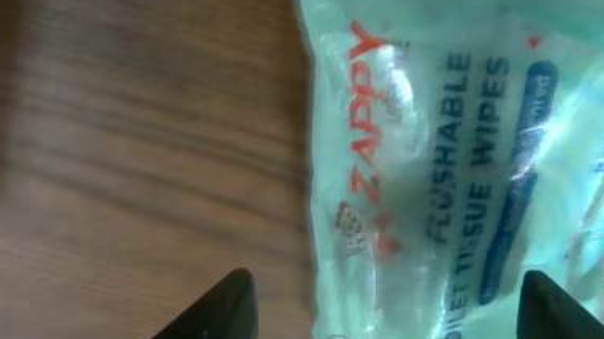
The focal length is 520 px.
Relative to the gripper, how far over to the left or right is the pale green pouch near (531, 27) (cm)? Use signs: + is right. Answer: 2.7
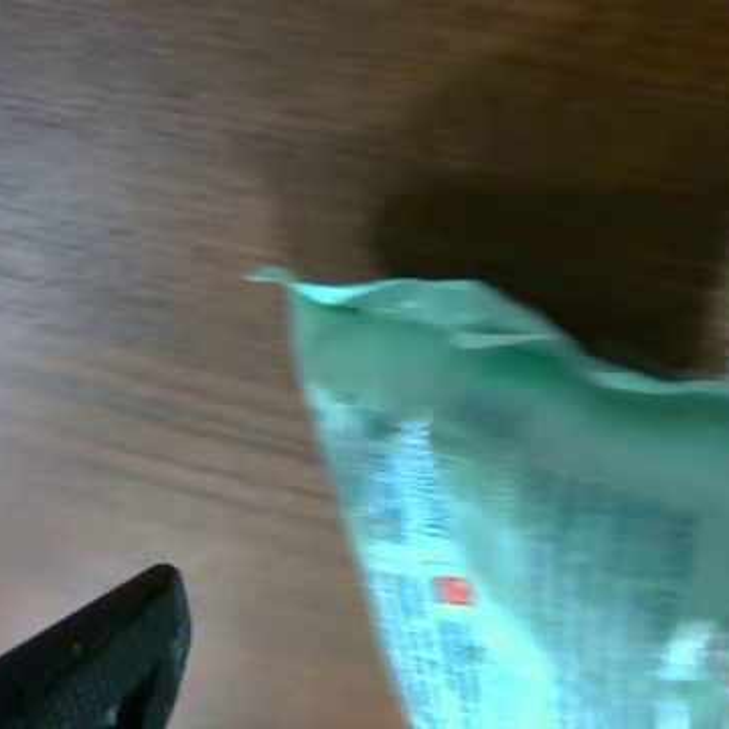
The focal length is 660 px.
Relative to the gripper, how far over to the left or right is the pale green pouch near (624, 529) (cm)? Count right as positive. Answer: 1.9
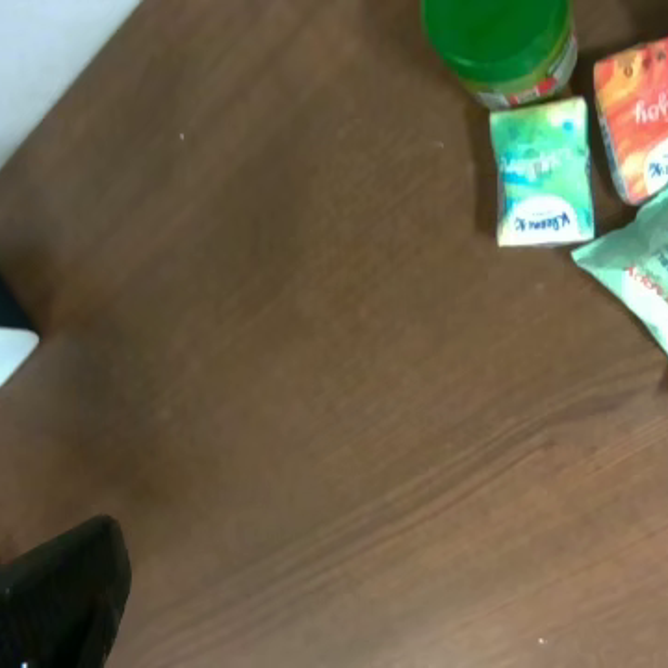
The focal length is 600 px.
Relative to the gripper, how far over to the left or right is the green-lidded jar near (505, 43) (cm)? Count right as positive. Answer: 3.6
